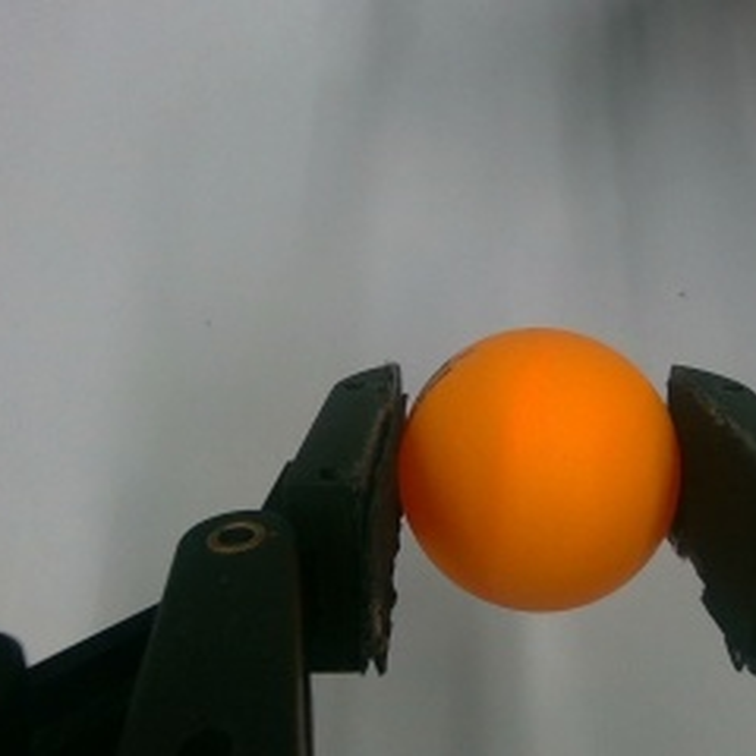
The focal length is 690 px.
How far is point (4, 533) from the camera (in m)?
0.19
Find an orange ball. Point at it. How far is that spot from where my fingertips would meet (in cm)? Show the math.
Where the fingertips would meet: at (534, 423), depth ~ 11.4 cm
Orange ball: at (537, 458), depth ~ 7.3 cm
Forward = object depth - fingertip depth = 7.3 - 11.4 = -4.1 cm
Right of the fingertips ~ -0.3 cm
Down from the fingertips ~ 0.1 cm
Distance = sqrt(forward**2 + right**2 + down**2) = sqrt((-4.1)**2 + (-0.3)**2 + 0.1**2) = 4.1 cm
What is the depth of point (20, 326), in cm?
20.9
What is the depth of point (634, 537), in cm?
7.7
